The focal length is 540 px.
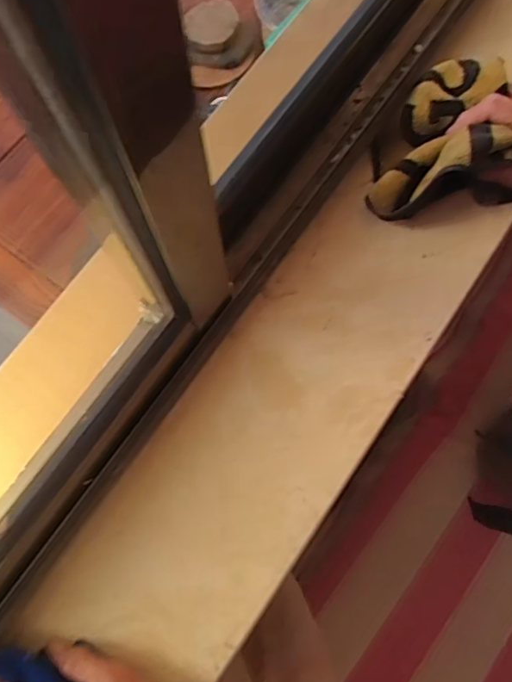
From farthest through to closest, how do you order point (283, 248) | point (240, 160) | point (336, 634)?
point (336, 634)
point (283, 248)
point (240, 160)

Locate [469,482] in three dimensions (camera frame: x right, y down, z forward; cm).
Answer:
(33.5, 22.3, 85.1)

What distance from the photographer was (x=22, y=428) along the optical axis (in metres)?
0.478

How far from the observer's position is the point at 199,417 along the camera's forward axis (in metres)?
0.455

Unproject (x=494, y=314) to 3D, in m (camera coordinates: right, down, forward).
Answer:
(0.413, -0.045, 0.941)

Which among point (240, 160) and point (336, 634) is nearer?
point (240, 160)

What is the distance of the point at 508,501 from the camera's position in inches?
32.36

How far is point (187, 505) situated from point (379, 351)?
0.209 meters

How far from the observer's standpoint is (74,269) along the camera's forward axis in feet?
2.489

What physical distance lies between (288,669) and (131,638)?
322mm

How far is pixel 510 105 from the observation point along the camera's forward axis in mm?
461

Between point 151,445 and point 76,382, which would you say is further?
point 76,382

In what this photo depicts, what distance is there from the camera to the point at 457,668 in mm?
757

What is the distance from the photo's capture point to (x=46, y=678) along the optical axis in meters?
0.375

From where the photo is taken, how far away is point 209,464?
447 millimetres

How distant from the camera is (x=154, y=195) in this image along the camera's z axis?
1.501 feet

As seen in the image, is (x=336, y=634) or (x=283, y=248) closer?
(x=283, y=248)

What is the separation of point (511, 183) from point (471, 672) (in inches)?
26.18

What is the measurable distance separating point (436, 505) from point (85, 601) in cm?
60.4

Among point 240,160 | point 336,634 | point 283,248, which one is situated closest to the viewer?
point 240,160

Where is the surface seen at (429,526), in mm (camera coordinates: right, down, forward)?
(271, 290, 844)

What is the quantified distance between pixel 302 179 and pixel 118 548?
346mm

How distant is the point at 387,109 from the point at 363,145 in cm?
4.0
